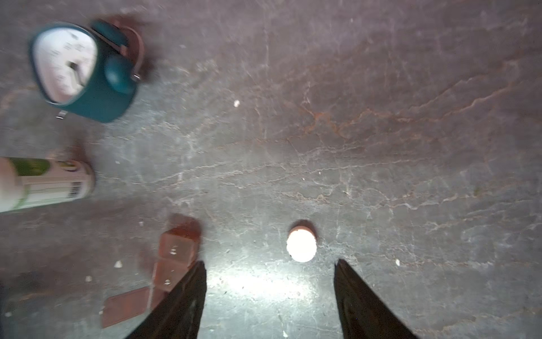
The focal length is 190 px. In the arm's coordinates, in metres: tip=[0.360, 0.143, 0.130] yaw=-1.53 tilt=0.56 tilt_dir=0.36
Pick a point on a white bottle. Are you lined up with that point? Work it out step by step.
White bottle: at (46, 178)
Going straight down, the gripper lands at: (286, 220)
Gap right in the image ≈ -0.246 m
Gap up in the image ≈ 0.044 m
Image right, in the arm's axes = (cos(yaw), sin(yaw)) = (cos(-1.53), sin(-1.53)) = (0.041, -0.999)
Image up, in the arm's axes = (-sin(yaw), cos(yaw)) = (0.999, 0.041)
Move = gap right × image right + gap up × image up = -0.246 × (0.041, -0.999) + 0.044 × (0.999, 0.041) = (0.034, 0.248) m
Target = tip + move = (0.360, 0.143) + (0.034, 0.248) = (0.394, 0.391) m
Distance to move = √(0.034² + 0.248²) = 0.250 m
Lined up (within 0.02 m)? 0.250 ≥ 0.02, so no
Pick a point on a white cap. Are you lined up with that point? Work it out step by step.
White cap: at (302, 239)
Going straight down, the gripper lands at: (286, 220)
Gap right in the image ≈ 0.017 m
Gap up in the image ≈ -0.016 m
Image right, in the arm's axes = (cos(yaw), sin(yaw)) = (cos(-1.53), sin(-1.53)) = (0.041, -0.999)
Image up, in the arm's axes = (-sin(yaw), cos(yaw)) = (0.999, 0.041)
Move = gap right × image right + gap up × image up = 0.017 × (0.041, -0.999) + (-0.016) × (0.999, 0.041) = (-0.015, -0.018) m
Target = tip + move = (0.360, 0.143) + (-0.015, -0.018) = (0.345, 0.125) m
Distance to move = √((-0.015)² + (-0.018)²) = 0.023 m
Lined up (within 0.02 m)? 0.023 ≥ 0.02, so no
